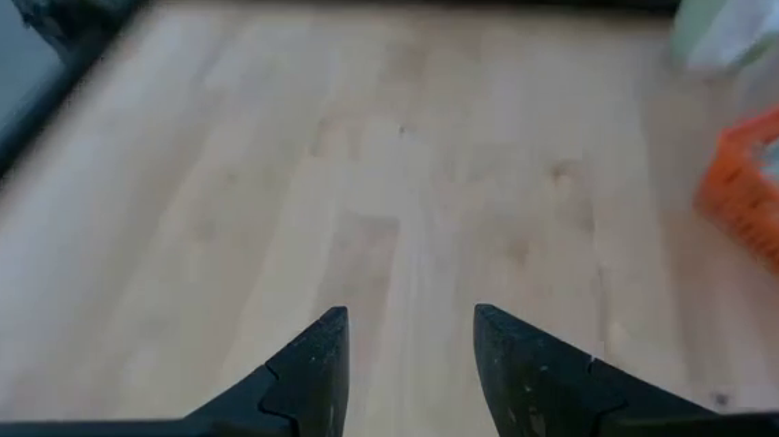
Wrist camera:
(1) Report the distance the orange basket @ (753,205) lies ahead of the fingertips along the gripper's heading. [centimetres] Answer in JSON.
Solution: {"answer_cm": 17.9}
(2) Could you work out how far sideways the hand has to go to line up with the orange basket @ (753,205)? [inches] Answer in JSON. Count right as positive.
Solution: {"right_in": 9.4}
